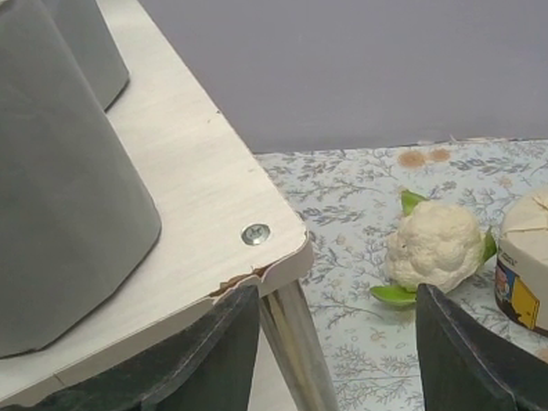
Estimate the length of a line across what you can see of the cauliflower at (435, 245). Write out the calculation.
Real size ≈ 10.2 cm
Edge pixels: (389, 244), (485, 248)
Size in pixels = √((485 - 389)² + (248 - 244)²) = 96 px
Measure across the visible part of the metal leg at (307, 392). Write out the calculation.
Real size ≈ 2.3 cm
Edge pixels: (293, 397), (331, 384)
Size in pixels = √((331 - 293)² + (397 - 384)²) = 40 px
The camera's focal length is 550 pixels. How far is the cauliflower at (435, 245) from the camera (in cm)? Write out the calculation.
Depth = focal length · real size / size in pixels = 550 · 10.2 / 96 = 58.4 cm
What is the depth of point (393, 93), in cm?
76.2
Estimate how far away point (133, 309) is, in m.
0.21
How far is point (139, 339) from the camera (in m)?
0.20
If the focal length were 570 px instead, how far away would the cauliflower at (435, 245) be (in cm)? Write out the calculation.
Depth = focal length · real size / size in pixels = 570 · 10.2 / 96 = 60.6 cm
